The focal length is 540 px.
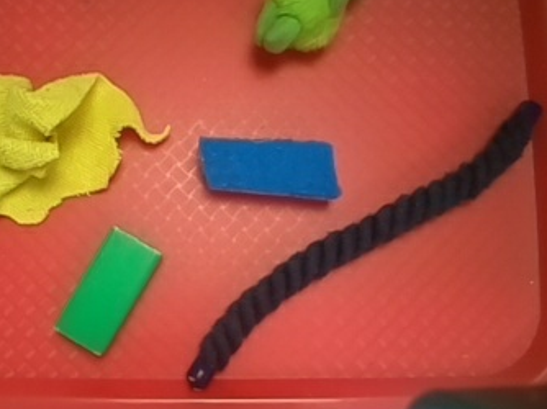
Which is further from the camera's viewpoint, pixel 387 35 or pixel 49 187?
pixel 387 35

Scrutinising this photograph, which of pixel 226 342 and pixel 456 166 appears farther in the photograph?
pixel 456 166

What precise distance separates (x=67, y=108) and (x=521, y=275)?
254 millimetres

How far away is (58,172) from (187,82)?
8.5 centimetres

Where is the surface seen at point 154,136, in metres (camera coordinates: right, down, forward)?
(-0.062, -0.037, 0.288)

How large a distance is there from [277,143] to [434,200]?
88 mm

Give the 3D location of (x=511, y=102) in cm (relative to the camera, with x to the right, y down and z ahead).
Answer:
(13.5, -5.8, 32.8)

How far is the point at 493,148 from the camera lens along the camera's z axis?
1.002 ft

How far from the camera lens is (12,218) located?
0.27 meters

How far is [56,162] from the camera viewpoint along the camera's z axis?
27.8cm

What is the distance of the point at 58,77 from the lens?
0.29 m

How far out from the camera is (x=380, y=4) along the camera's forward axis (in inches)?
12.86

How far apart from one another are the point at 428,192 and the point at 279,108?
0.09m

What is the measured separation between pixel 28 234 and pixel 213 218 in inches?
3.88

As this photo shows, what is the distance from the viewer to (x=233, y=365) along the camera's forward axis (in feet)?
0.90

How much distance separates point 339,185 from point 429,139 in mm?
58

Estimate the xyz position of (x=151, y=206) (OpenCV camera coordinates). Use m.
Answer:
(-0.064, 0.001, 0.285)

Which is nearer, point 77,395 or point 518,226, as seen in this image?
point 77,395

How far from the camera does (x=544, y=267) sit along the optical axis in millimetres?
308

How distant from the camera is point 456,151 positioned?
31.7 centimetres

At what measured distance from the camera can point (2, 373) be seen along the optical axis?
25.6cm
